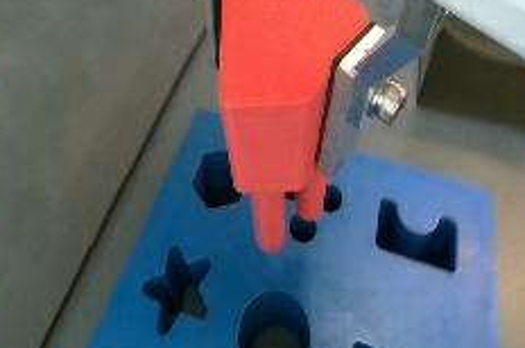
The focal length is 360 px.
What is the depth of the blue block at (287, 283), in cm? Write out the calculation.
Actual span ≈ 23.6 cm
Edge pixels: (118, 283), (494, 283)
Apparent span = 494 - 118 = 376 px
Distance from the camera = focal length × actual span / apparent span = 360 × 23.6 / 376 = 22.6 cm
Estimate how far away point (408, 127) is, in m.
0.339
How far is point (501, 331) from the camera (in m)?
0.247
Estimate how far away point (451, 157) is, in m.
0.320
